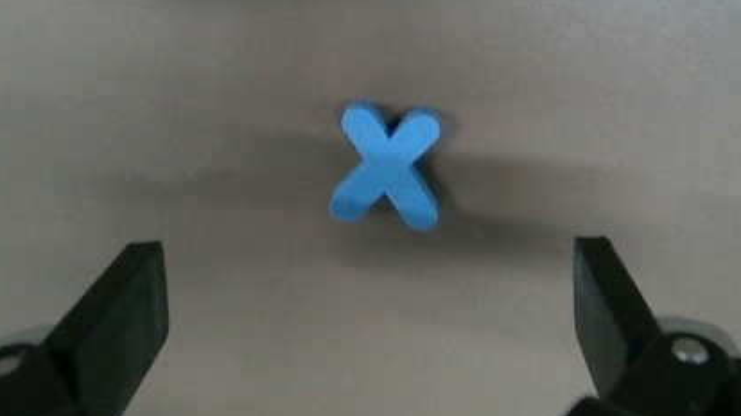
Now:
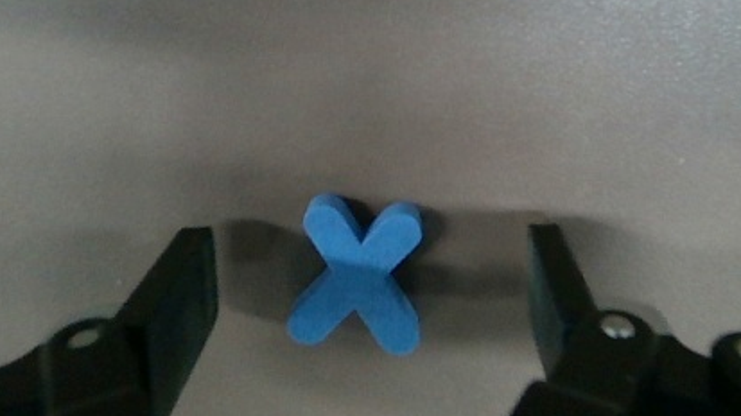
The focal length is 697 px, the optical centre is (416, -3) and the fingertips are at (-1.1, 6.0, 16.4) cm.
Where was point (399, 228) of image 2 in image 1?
[421, 127]
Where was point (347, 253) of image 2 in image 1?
[378, 148]
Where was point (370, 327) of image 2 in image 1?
[397, 207]
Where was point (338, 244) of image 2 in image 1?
[371, 140]
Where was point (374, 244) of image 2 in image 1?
[400, 141]
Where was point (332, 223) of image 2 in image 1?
[366, 123]
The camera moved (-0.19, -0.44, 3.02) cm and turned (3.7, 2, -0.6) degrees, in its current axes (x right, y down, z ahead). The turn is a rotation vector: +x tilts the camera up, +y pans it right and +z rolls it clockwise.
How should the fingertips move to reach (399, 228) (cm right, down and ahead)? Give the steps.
Same point in image 1: (421, 127)
Lens distortion: small
With the camera's turn undone = (421, 127) rotated by (-3.7, -2, 0.6) degrees = (395, 174)
Disparity in y = 174 - 228 = -54 px
Pixels from centre = 174 - (-3) = 177 px
Depth = (focal length * move down - pixels from centre * move ahead) / disparity = (697 * (-0.44) - 177 * 3.02) / (-54) = (-306.68 - 534.54) / (-54) = -841.22 / (-54) = 15.6 cm
Right of the camera = (x - centre x) * depth / focal length = (399 - 416) * 15.6 / 697 = -0.4 cm
Down from the camera = (y - centre y) * depth / focal length = (228 - (-3)) * 15.6 / 697 = 5.2 cm
From the fingertips = (right, down, depth) - fingertips = (-0.4, 5.2, 15.6) - (-1.1, 6.0, 16.4) = (0.7, -0.8, -0.8) cm
If I closed now, would that point be between the fingertips? yes
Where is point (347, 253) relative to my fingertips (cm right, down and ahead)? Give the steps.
Same point in image 1: (378, 148)
Lens distortion: small
With the camera's turn undone = (378, 148) rotated by (-3.7, -2, 0.6) degrees = (351, 196)
Disparity in y = 196 - 253 = -57 px
Pixels from centre = 196 - (-3) = 199 px
Depth = (focal length * move down - pixels from centre * move ahead) / disparity = (697 * (-0.44) - 199 * 3.02) / (-57) = (-306.68 - 600.98) / (-57) = -907.66 / (-57) = 15.9 cm
Right of the camera = (x - centre x) * depth / focal length = (347 - 416) * 15.9 / 697 = -1.6 cm
Down from the camera = (y - centre y) * depth / focal length = (253 - (-3)) * 15.9 / 697 = 5.8 cm
From the fingertips = (right, down, depth) - fingertips = (-1.6, 5.8, 15.9) - (-1.1, 6.0, 16.4) = (-0.5, -0.2, -0.5) cm
If I closed now, would that point be between the fingertips? yes
